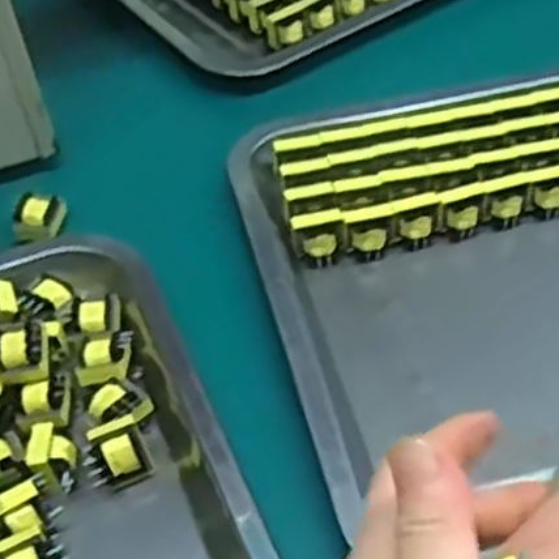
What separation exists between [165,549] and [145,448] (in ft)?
0.15

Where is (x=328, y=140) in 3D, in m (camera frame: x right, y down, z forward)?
(0.027, -0.073, 0.492)

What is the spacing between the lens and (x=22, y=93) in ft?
1.62

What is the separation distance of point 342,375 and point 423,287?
7.1cm

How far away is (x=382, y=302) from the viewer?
442 millimetres

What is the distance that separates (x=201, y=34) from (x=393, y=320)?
277 mm

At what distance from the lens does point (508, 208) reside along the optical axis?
0.46 metres

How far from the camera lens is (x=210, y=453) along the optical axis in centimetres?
36.5

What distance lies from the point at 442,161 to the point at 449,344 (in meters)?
0.11

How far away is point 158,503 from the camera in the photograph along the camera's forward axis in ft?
1.22

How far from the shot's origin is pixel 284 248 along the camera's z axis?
449 millimetres

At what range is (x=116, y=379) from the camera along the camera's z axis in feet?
1.32

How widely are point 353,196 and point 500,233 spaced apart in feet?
0.26

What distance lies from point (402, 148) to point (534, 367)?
5.63 inches

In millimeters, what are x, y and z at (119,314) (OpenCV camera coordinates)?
(-73, 17, 436)

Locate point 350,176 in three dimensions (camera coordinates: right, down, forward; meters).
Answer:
(0.037, -0.052, 0.474)

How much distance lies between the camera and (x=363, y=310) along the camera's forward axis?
439 millimetres

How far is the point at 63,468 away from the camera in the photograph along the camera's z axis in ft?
1.22
